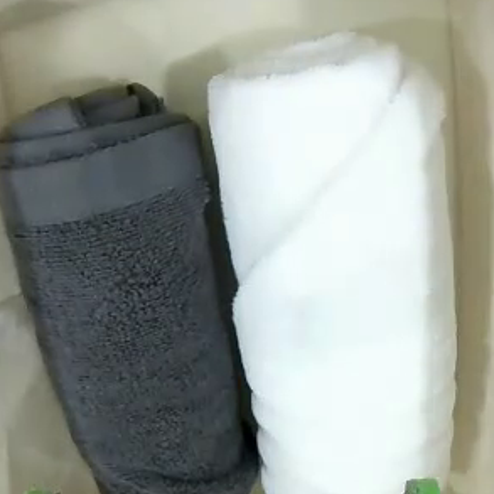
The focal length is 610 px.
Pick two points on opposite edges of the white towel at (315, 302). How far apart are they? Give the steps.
Actual size ≈ 8.3 cm
Endpoints: (232, 313), (451, 285)
Apparent size = √((451 − 232)² + (313 − 285)²) = 221 px
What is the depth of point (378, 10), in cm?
22.1
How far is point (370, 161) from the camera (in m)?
0.185
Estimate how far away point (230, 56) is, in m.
0.237
